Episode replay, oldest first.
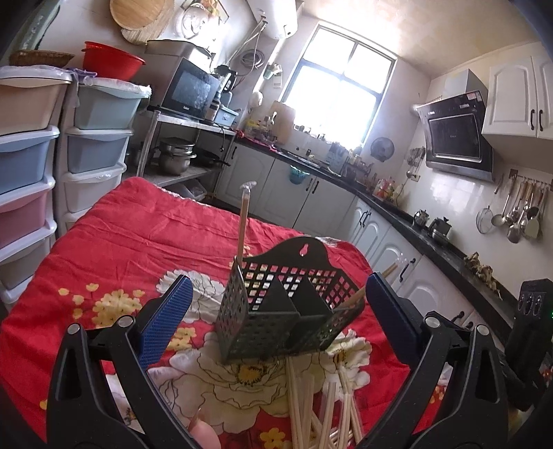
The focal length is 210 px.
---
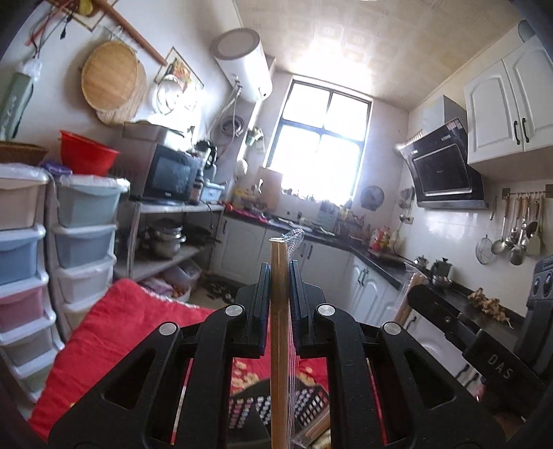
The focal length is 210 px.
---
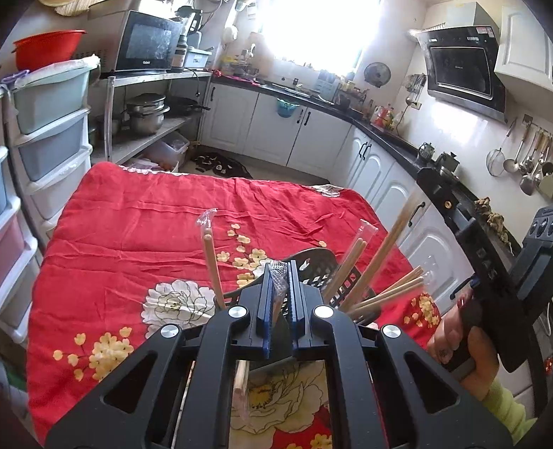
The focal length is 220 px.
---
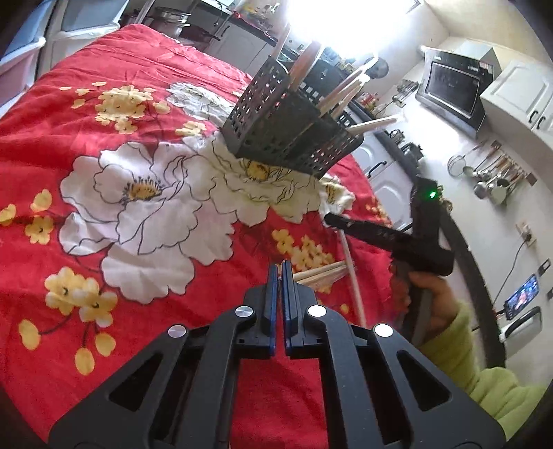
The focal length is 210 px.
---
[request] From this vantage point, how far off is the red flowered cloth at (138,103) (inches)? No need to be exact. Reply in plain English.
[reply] The distance between the lens and the red flowered cloth at (138,103) is 7 inches.
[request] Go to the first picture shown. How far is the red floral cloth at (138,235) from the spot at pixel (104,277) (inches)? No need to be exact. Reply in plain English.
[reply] The distance of the red floral cloth at (138,235) from the spot at pixel (104,277) is about 5 inches.
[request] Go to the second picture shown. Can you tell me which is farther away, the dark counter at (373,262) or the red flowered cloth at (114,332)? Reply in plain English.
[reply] When the dark counter at (373,262) and the red flowered cloth at (114,332) are compared by camera distance, the farther is the dark counter.
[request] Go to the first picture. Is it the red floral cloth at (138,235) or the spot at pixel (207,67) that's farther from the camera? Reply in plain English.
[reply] When the red floral cloth at (138,235) and the spot at pixel (207,67) are compared by camera distance, the farther is the spot at pixel (207,67).
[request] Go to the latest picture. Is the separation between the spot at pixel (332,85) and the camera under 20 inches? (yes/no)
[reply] yes
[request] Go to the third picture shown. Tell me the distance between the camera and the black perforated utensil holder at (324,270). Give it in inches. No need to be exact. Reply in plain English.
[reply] The black perforated utensil holder at (324,270) sits 9 inches from the camera.
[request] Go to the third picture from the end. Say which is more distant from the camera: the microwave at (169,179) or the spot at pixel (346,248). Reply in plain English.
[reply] Of the pair the microwave at (169,179) and the spot at pixel (346,248), the one farther out is the spot at pixel (346,248).
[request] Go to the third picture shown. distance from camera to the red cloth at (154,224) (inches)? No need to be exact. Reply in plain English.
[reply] From the lens, the red cloth at (154,224) is about 14 inches away.
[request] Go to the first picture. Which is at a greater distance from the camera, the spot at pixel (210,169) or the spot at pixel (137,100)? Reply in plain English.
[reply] Between the spot at pixel (210,169) and the spot at pixel (137,100), the object deeper in the scene is the spot at pixel (210,169).
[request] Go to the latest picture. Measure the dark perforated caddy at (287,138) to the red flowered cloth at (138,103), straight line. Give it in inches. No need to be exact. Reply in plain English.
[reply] The estimated distance from the red flowered cloth at (138,103) to the dark perforated caddy at (287,138) is 7 inches.
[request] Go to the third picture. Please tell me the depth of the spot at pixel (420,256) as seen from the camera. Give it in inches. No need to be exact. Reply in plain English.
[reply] In camera coordinates, the spot at pixel (420,256) has a depth of 28 inches.
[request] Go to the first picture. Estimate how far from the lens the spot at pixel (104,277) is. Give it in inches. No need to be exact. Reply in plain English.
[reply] The z-distance from the camera to the spot at pixel (104,277) is 9 inches.
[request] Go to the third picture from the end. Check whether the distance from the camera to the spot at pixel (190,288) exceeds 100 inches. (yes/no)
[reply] no
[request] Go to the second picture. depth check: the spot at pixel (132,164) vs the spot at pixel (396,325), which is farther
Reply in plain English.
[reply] Of the spot at pixel (132,164) and the spot at pixel (396,325), the camera is farther from the spot at pixel (132,164).
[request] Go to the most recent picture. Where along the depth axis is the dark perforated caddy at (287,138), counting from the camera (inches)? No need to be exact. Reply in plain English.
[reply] The depth of the dark perforated caddy at (287,138) is 10 inches.
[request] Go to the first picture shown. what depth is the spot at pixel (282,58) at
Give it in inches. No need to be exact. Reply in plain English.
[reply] The estimated depth of the spot at pixel (282,58) from the camera is 80 inches.
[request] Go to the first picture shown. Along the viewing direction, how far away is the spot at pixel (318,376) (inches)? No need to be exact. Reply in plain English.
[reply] In camera coordinates, the spot at pixel (318,376) has a depth of 9 inches.
